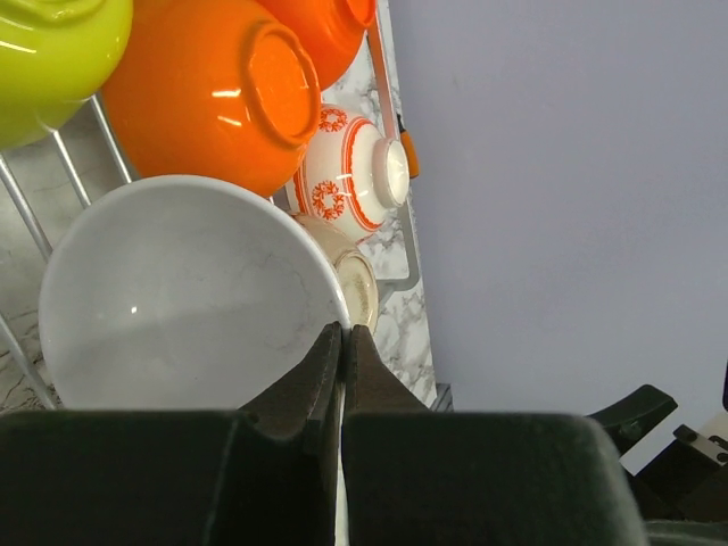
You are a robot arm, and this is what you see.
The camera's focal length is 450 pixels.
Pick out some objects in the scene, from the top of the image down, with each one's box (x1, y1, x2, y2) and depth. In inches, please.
1. orange bowl: [102, 0, 321, 197]; 7.3 in
2. yellow-green bowl: [0, 0, 133, 150]; 5.0 in
3. orange bowl: [258, 0, 375, 89]; 10.6 in
4. white orange patterned bowl: [286, 105, 410, 241]; 11.7 in
5. beige bowl: [292, 214, 379, 332]; 9.9 in

